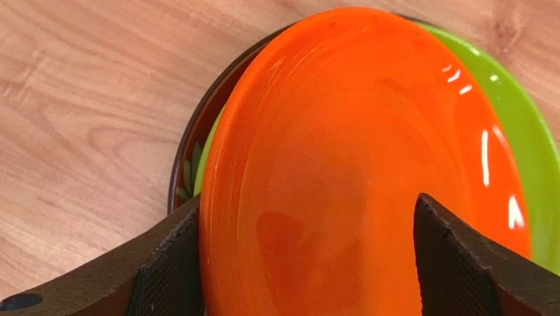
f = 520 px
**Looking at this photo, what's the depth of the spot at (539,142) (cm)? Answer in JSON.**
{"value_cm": 21.1}

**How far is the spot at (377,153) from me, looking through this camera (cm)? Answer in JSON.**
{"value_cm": 16.3}

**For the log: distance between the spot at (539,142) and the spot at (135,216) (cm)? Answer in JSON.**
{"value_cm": 16.9}

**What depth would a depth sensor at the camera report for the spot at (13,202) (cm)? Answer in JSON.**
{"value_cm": 20.6}

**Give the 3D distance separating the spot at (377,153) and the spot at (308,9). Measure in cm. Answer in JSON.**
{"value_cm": 9.2}

